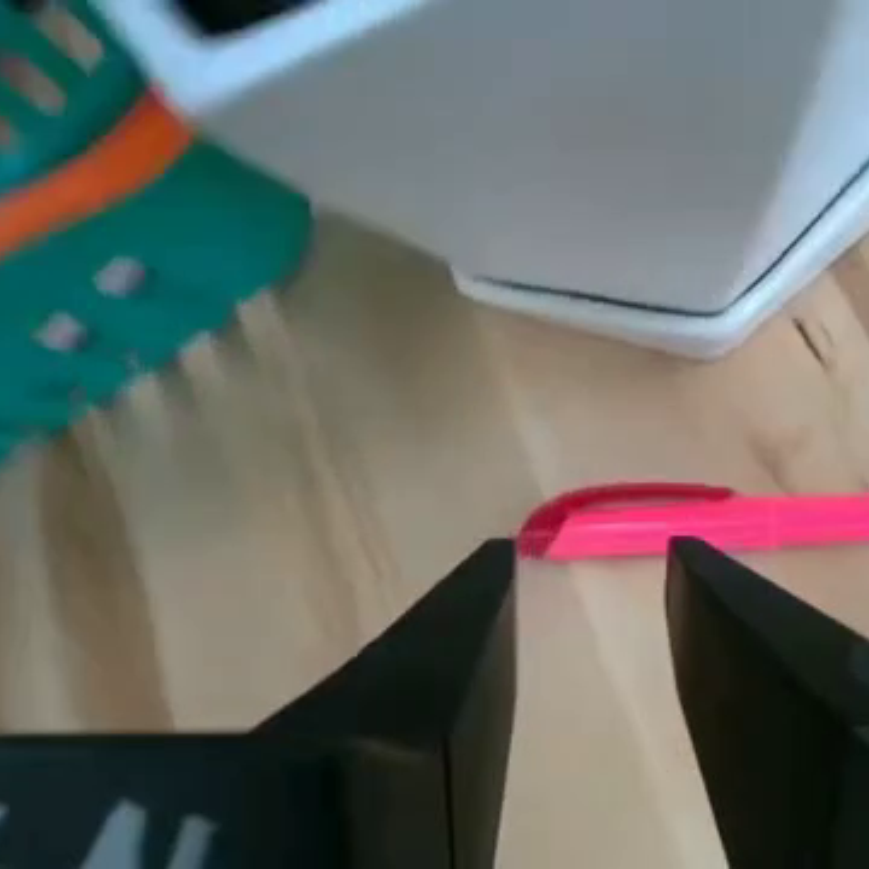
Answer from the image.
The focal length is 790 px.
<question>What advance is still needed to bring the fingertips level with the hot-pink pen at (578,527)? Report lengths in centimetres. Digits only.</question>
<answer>7.4</answer>
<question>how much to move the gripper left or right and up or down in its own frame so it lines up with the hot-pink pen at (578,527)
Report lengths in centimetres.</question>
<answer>right by 0.2 and down by 3.2</answer>
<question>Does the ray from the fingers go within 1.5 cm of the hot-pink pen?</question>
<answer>nope</answer>
